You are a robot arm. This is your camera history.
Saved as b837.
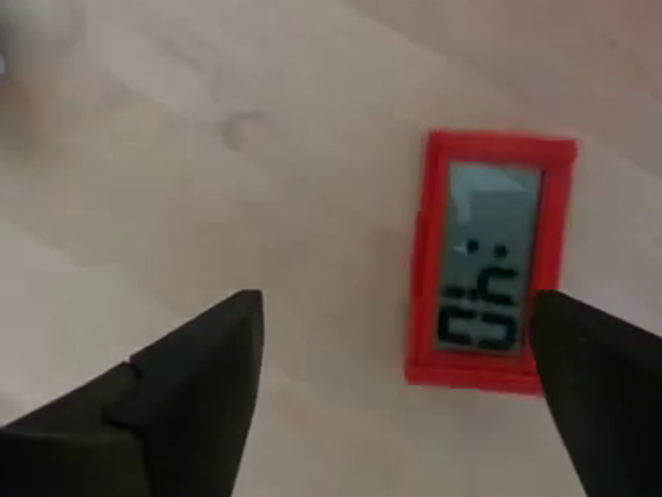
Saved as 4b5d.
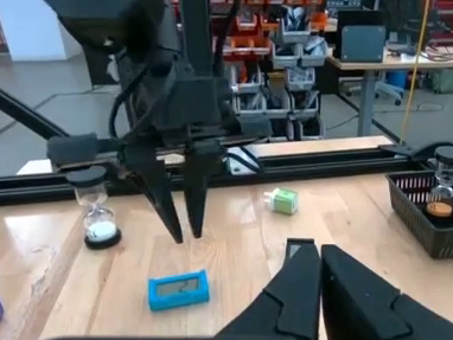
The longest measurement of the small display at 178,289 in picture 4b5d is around 2.5 inches.
